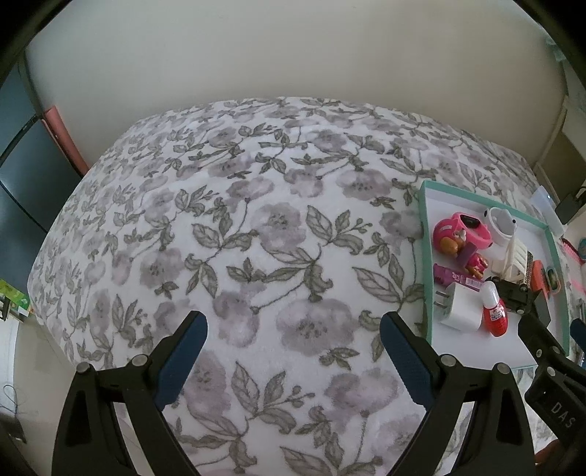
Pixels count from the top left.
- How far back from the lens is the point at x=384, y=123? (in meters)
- I'd say 0.373 m.
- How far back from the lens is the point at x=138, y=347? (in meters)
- I'd say 0.206 m.
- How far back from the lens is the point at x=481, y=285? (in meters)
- I'd say 0.181 m.
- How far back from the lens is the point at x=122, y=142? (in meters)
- I'd say 0.506 m.
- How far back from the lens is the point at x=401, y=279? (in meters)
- I'd say 0.221 m.
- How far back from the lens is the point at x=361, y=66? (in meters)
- I'd say 0.370 m.
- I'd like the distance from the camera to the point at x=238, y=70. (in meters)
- Somewhere near 0.441 m.
